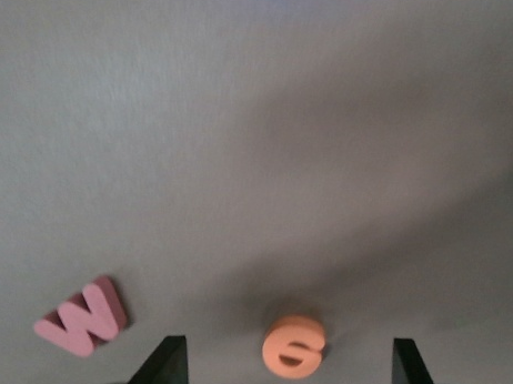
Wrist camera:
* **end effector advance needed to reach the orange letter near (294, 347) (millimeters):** 17
